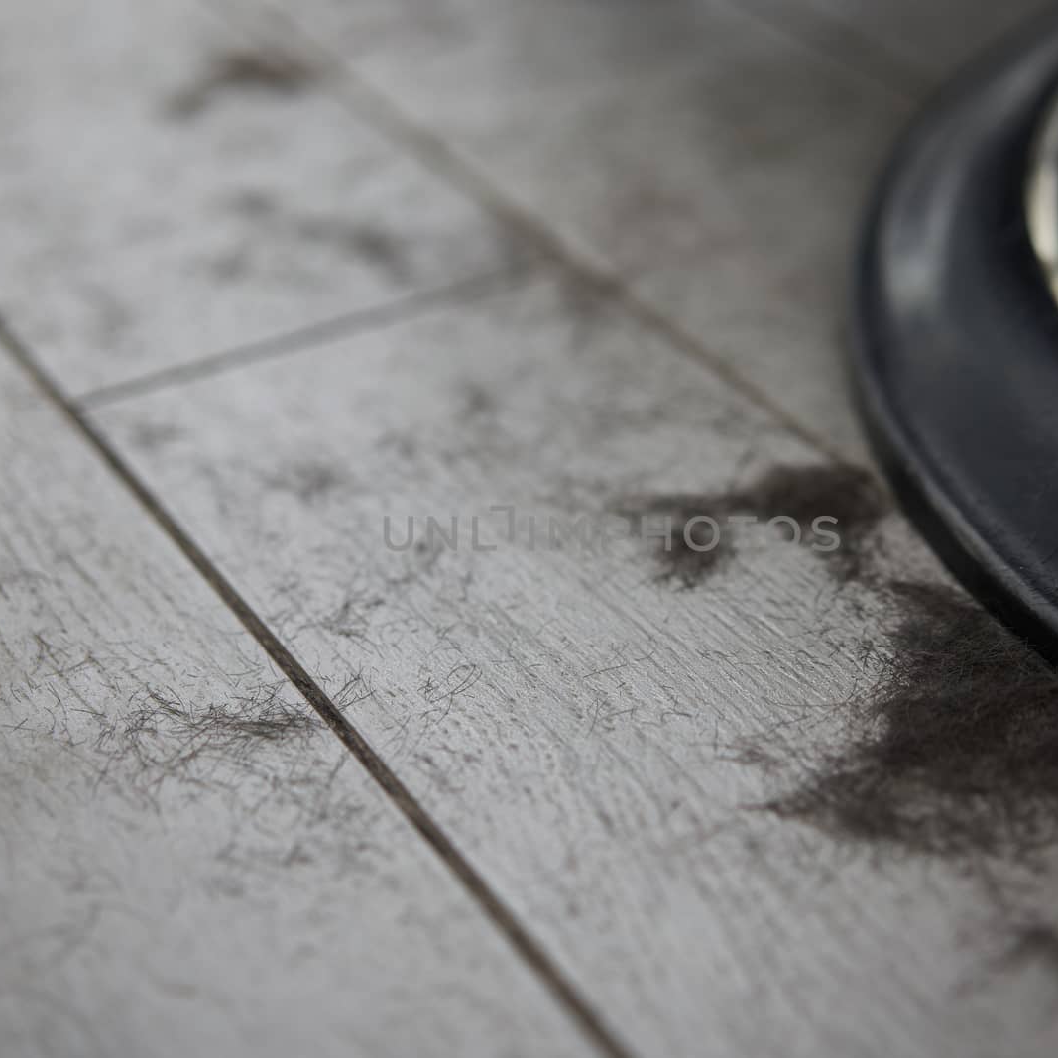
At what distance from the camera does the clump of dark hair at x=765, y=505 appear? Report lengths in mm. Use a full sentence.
The camera sees the clump of dark hair at x=765, y=505 at a depth of 607 mm.

